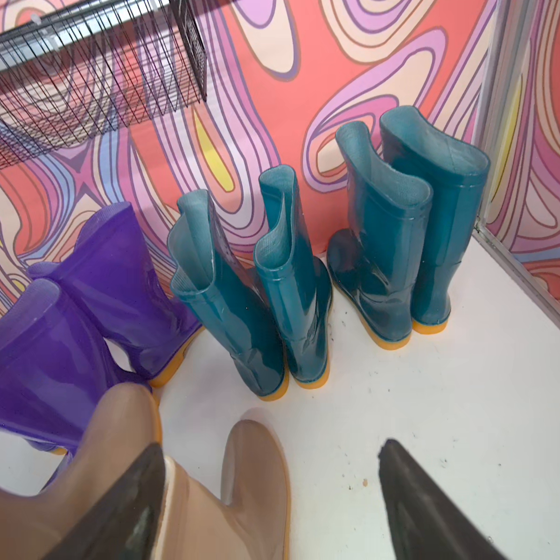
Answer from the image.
**Question:** Express the location of the purple boot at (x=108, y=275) relative to the camera as a 3D vector in centimeters, with the axes being x right, y down, z forward.
**Answer:** (-21.9, -0.6, 41.4)

**Question:** What translation vector, in centimeters, points from the camera to the teal boot shaft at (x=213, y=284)? Axes: x right, y down, z forward.
**Answer:** (-5.5, 0.4, 28.1)

